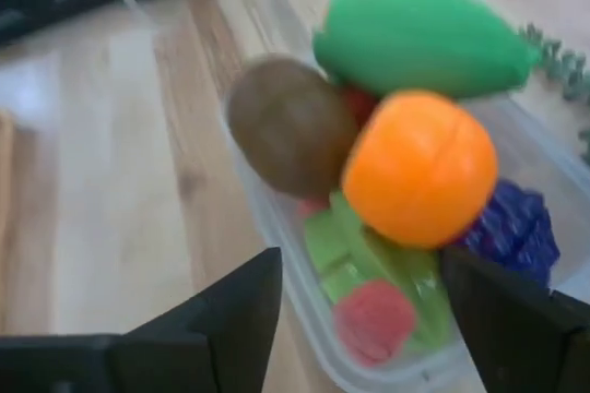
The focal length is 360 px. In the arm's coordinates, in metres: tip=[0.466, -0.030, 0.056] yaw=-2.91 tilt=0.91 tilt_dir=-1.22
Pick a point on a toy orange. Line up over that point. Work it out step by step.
Toy orange: pixel (420, 174)
Going straight down, the gripper lands at: (369, 280)
Gap right in the picture ≈ 0.019 m
Gap up in the picture ≈ 0.020 m
Picture right, in the arm's axes = (cos(yaw), sin(yaw)) = (cos(-2.91), sin(-2.91)) = (-0.973, -0.230)
Picture up, in the arm's axes = (-sin(yaw), cos(yaw)) = (0.230, -0.973)
Move = gap right · picture right + gap up · picture up = 0.019 · (-0.973, -0.230) + 0.020 · (0.230, -0.973) = (-0.014, -0.024) m
Target = tip + move = (0.466, -0.030) + (-0.014, -0.024) = (0.452, -0.054) m
Distance to move = √((-0.014)² + (-0.024)²) = 0.028 m
Lined up before moving (within 0.02 m)? 0.028 ≥ 0.02, so no
